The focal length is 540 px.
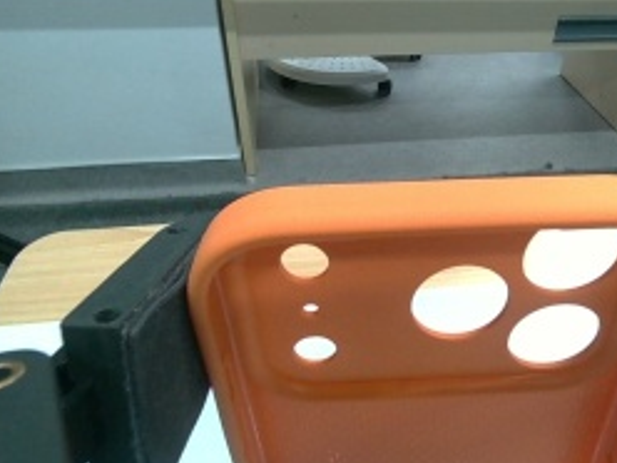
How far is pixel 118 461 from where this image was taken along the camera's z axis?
0.07m

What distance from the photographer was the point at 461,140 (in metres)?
1.64

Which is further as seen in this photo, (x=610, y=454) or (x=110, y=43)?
(x=110, y=43)

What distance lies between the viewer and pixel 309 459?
9.6 cm

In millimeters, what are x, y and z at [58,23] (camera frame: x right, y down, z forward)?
(-526, -444, 1208)

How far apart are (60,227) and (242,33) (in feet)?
2.09

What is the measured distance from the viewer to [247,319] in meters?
0.08

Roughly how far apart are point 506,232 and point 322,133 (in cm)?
166.4

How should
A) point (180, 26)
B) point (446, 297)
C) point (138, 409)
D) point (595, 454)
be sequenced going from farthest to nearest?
point (180, 26) → point (446, 297) → point (595, 454) → point (138, 409)

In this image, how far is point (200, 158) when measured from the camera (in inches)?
57.21

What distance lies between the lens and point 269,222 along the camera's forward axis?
0.226 ft

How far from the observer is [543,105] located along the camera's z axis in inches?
69.88

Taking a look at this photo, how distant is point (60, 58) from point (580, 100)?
1.61m

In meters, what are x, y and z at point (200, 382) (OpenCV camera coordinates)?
(-0.016, 0.022, 0.084)

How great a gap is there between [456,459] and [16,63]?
140.7 centimetres

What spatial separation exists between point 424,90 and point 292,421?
6.274 ft

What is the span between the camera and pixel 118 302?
0.229ft

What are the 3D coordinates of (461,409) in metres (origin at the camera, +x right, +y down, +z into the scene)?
(0.026, 0.030, 0.089)

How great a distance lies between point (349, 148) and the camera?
1.63 m

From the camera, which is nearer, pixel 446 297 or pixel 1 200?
pixel 446 297

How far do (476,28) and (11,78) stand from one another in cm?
108.7

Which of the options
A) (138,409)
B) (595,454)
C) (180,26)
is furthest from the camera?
(180,26)

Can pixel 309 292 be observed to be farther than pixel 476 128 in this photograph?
No
